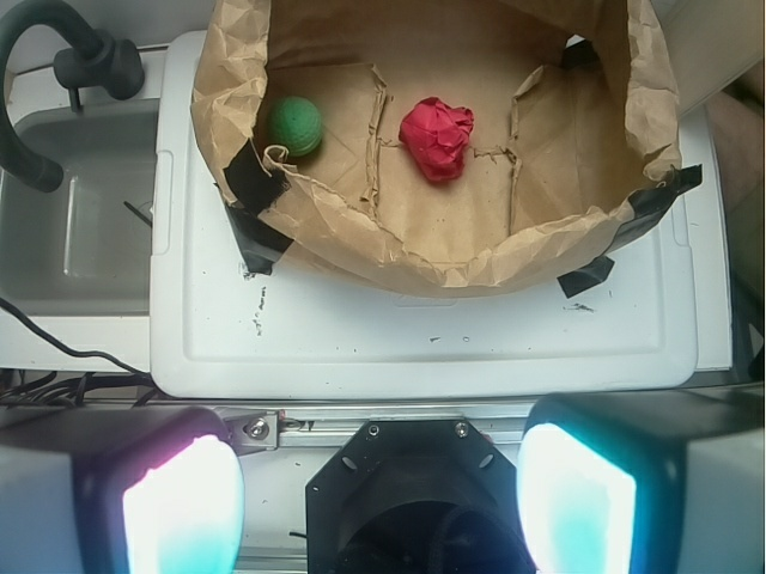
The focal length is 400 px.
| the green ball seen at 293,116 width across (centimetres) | 3.6 |
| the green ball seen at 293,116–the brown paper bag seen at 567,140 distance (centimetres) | 20.3 |
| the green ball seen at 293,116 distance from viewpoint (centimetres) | 26.6 |
